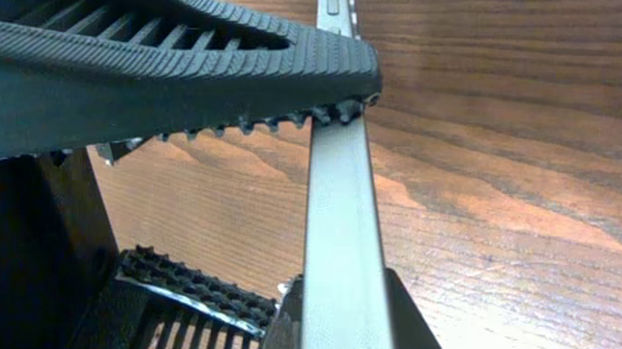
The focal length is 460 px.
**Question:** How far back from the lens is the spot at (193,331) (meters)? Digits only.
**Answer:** 0.139

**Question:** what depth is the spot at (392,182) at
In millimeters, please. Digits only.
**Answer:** 246

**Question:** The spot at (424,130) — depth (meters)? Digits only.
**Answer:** 0.239

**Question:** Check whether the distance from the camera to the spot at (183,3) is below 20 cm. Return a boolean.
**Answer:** true

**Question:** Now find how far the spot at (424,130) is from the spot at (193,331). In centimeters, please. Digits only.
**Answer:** 15.5

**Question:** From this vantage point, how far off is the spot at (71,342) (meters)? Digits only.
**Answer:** 0.128

